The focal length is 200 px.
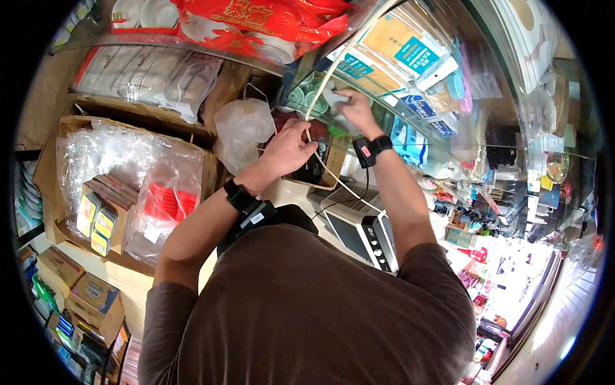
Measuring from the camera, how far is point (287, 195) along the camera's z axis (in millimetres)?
1574

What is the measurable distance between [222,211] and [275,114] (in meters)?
0.69

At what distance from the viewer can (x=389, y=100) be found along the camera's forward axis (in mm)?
325

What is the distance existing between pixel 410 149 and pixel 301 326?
1.969ft

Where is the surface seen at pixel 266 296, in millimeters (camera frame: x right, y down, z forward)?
(-68, 161, 267)

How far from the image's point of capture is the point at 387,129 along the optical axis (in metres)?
0.62

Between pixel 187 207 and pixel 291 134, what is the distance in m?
0.35

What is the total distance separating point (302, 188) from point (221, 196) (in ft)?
4.20

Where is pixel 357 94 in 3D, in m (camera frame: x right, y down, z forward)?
(0.118, -0.242, 0.437)

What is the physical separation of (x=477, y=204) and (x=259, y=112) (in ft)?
4.54

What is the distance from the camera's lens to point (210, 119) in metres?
0.45

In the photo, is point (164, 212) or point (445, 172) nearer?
point (164, 212)

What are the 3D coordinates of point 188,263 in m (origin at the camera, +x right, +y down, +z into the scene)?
(-0.195, 0.114, 0.258)

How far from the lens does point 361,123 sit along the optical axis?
0.45 metres

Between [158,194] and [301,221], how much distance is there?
1.917 feet

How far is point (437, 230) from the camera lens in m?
1.40

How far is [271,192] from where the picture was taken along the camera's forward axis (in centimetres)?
158.2

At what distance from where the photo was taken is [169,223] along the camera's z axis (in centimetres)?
43.0

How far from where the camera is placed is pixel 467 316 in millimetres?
156
